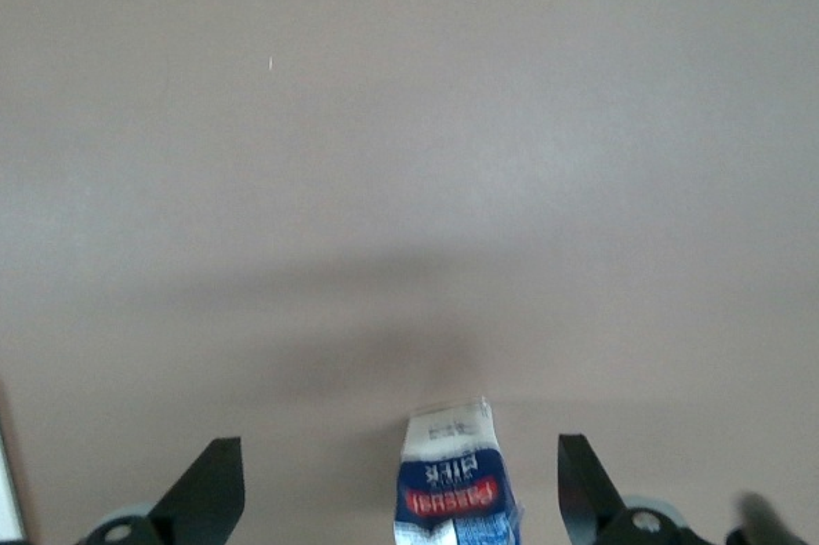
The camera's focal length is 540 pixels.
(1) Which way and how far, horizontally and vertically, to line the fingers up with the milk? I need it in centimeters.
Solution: Right: 2.6 cm / down: 10.7 cm
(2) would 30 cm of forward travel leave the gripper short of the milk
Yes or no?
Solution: No
